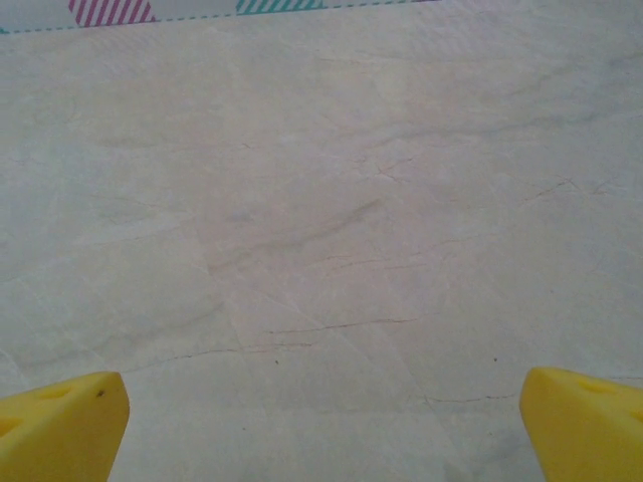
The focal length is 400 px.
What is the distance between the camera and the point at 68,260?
20.7 cm

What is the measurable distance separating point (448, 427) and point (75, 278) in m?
0.19

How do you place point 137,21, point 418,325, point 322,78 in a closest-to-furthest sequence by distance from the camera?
point 418,325, point 322,78, point 137,21

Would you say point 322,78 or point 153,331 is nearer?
point 153,331

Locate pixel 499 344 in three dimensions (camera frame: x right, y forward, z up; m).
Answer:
(0.074, 0.158, -0.041)

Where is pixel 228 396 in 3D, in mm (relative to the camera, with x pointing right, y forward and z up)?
(-35, 156, -61)

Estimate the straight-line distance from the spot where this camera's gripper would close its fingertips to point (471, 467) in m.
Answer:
0.08

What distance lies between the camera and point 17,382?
168mm

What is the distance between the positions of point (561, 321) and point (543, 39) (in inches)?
9.42

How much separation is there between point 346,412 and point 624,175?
0.19 m

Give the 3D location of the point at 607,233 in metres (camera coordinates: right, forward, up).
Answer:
(0.137, 0.185, 0.004)

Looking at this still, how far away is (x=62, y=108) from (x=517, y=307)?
1.104 ft

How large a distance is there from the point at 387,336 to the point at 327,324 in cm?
2.6

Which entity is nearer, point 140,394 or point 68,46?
point 140,394

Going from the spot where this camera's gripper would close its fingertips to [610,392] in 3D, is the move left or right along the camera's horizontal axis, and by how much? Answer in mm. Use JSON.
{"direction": "right", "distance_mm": 56}

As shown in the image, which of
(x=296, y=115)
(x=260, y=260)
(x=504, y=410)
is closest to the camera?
(x=504, y=410)

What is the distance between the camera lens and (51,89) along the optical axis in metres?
0.32

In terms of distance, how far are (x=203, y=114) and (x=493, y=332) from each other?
0.751 ft

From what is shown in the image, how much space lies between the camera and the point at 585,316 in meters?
0.16

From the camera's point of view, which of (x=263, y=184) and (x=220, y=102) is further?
(x=220, y=102)

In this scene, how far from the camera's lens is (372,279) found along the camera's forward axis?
182mm

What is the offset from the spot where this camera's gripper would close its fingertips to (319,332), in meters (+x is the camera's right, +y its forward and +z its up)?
(0.000, 0.076, -0.004)

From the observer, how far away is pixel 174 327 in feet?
0.58

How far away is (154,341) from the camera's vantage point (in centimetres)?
17.3

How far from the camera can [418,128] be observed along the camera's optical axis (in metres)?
0.24

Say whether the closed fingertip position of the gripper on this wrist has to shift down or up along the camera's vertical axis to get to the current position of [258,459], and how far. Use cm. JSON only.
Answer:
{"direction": "down", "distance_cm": 4.3}

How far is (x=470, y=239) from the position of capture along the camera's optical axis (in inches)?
7.49
